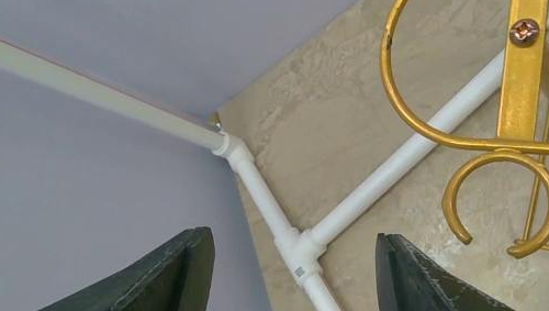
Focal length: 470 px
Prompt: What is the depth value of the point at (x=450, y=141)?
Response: about 160 mm

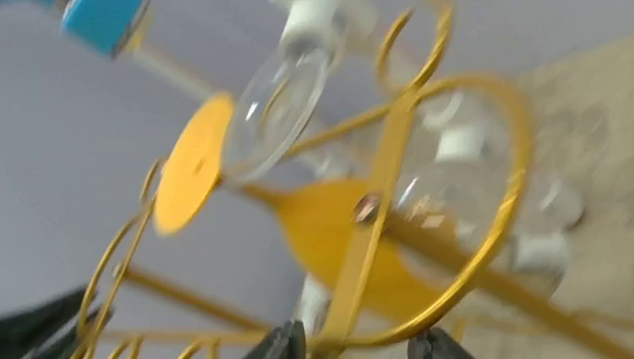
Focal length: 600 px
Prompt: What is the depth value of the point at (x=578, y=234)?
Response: about 502 mm

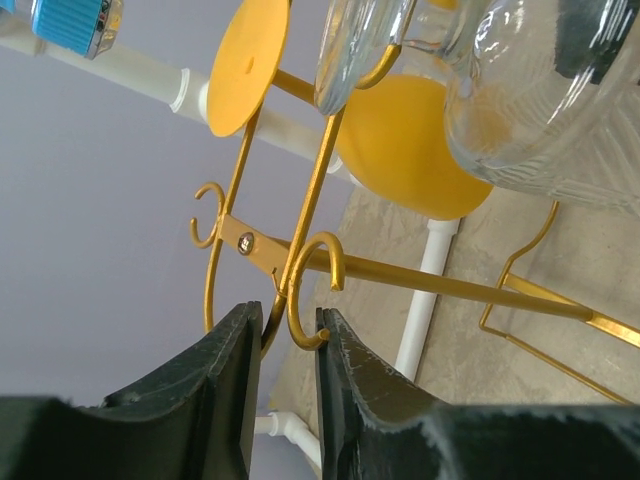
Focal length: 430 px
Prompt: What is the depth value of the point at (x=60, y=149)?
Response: about 468 mm

